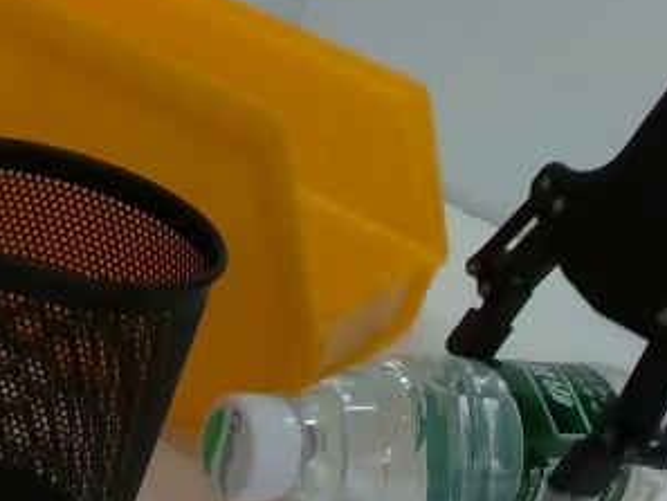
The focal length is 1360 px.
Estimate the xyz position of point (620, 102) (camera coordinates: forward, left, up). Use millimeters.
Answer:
(824, -175, 90)

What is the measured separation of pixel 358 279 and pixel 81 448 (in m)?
0.23

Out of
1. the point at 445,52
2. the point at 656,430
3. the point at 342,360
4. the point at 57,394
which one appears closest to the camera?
the point at 57,394

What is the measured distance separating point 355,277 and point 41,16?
0.563 ft

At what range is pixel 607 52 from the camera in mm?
821

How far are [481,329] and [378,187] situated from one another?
0.360ft

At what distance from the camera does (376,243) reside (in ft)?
1.82

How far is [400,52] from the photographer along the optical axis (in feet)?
2.87

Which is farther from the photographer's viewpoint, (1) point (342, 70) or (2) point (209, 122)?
(1) point (342, 70)

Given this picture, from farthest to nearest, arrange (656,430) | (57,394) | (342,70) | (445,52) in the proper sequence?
(445,52)
(342,70)
(656,430)
(57,394)

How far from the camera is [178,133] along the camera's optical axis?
44.0 centimetres

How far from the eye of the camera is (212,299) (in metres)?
0.45

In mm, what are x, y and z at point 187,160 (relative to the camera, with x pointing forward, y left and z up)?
(441, 47, 29)

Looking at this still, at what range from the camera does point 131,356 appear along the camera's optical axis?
0.32 metres

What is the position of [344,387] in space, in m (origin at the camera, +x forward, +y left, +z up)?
(0.409, -0.003, -0.041)

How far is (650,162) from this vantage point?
408mm

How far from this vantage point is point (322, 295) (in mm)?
561

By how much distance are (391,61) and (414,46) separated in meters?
0.02

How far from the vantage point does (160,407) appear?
1.129 feet

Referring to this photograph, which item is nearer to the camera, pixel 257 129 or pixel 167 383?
pixel 167 383

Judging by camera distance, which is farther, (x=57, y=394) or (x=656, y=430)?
(x=656, y=430)

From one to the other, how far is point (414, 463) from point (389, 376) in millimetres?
28

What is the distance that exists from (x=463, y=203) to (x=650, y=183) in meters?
0.47
